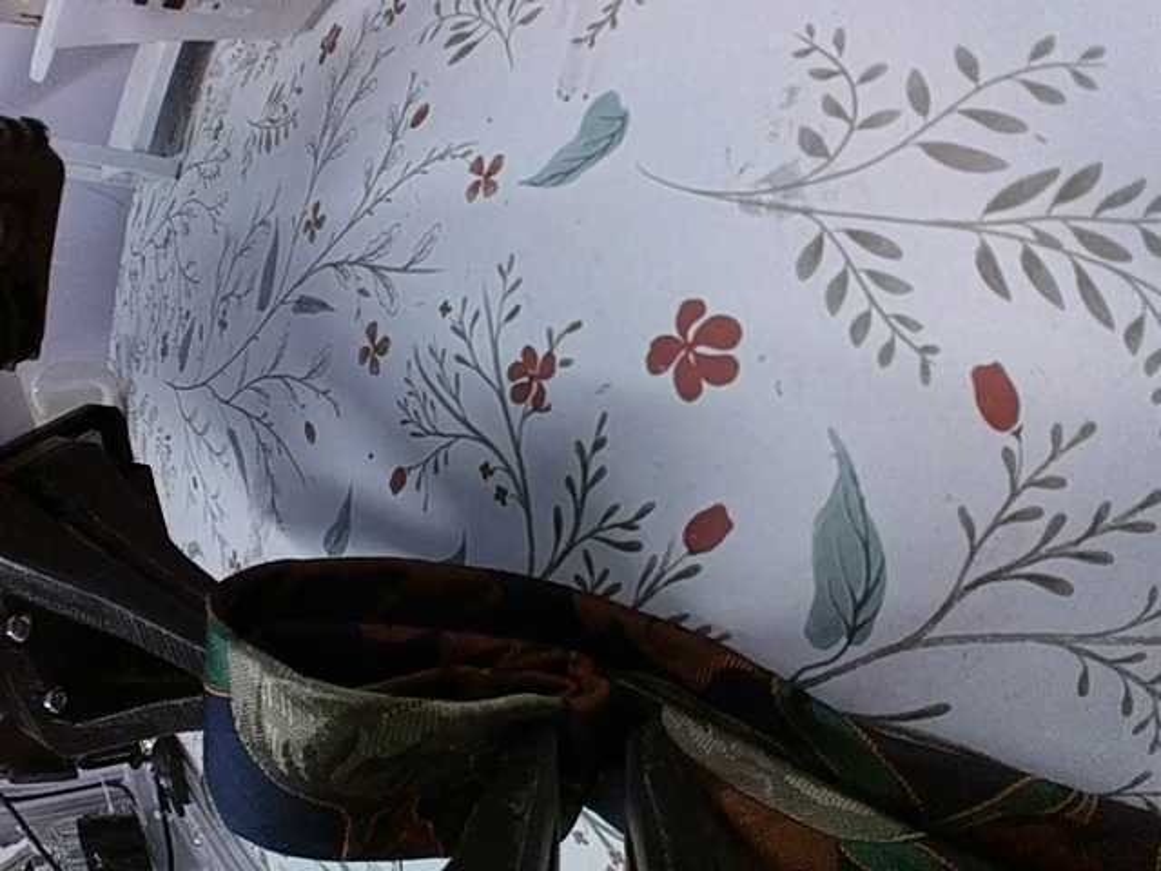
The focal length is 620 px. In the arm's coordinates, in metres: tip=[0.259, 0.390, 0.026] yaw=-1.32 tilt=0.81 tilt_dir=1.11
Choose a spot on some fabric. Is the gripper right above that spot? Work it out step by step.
Fabric: pixel (421, 654)
Spot straight below the gripper: (639, 721)
Gap right in the picture ≈ -0.023 m
Gap up in the picture ≈ 0.016 m
Picture right, in the arm's axes = (cos(yaw), sin(yaw)) = (cos(-1.32), sin(-1.32)) = (0.248, -0.969)
Picture up, in the arm's axes = (-sin(yaw), cos(yaw)) = (0.969, 0.248)
Move = gap right × picture right + gap up × picture up = -0.023 × (0.248, -0.969) + 0.016 × (0.969, 0.248) = (0.010, 0.026) m
Target = tip + move = (0.259, 0.390) + (0.010, 0.026) = (0.269, 0.416) m
Distance to move = √(0.010² + 0.026²) = 0.028 m
Lined up (within 0.02 m)? 0.028 ≥ 0.02, so no
